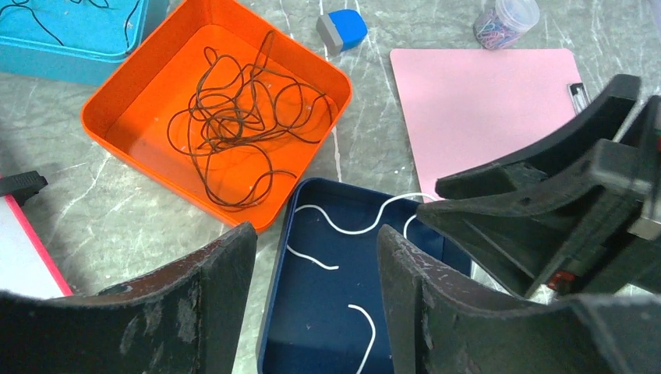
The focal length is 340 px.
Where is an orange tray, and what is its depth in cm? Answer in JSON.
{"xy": [149, 109], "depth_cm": 33.9}
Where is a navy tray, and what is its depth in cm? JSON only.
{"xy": [312, 312], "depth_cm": 33.6}
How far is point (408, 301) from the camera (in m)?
0.092
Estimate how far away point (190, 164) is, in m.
0.338
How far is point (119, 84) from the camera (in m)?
0.297
